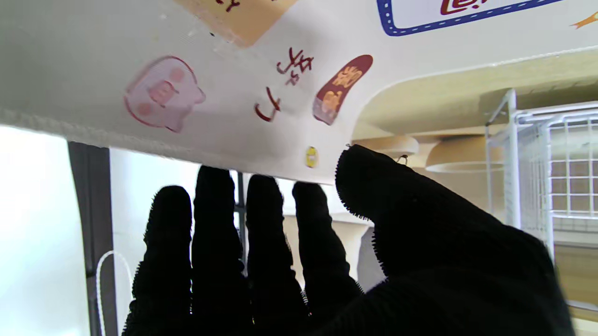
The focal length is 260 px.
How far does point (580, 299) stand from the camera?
0.341 meters

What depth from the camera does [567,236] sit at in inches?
14.10

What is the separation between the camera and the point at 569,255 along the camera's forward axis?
357mm

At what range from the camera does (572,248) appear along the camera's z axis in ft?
1.171
